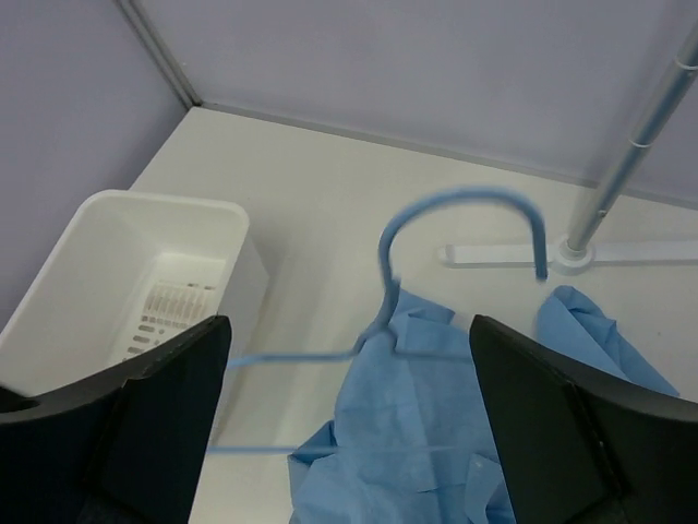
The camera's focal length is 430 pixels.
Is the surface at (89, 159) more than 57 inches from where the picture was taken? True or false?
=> false
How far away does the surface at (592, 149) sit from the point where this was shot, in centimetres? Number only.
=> 63.8
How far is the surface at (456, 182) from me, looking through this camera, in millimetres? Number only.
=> 726
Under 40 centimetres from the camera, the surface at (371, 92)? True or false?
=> false
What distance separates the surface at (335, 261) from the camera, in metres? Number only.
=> 0.695
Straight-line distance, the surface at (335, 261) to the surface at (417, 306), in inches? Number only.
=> 6.2
